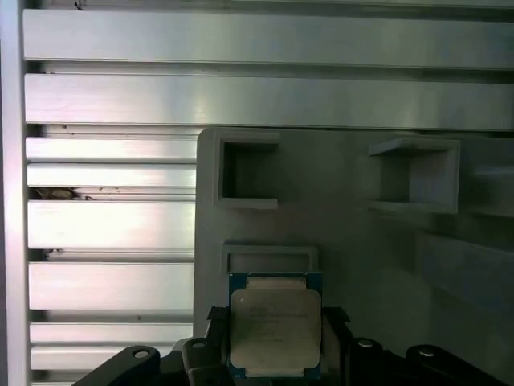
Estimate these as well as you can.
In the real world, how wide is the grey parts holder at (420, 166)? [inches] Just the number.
1.8
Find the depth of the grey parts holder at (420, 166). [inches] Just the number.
7.4
